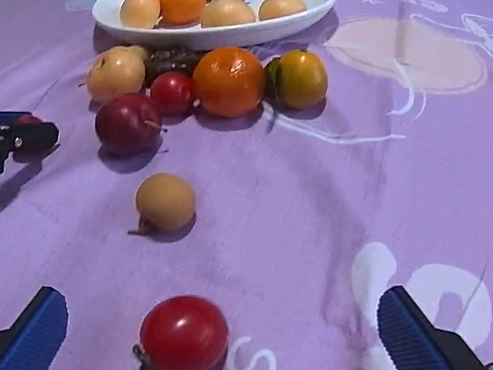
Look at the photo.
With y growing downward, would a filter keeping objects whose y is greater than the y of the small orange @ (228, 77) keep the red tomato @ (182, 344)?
yes
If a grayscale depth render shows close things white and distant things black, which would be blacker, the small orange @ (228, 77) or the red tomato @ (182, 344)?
the small orange
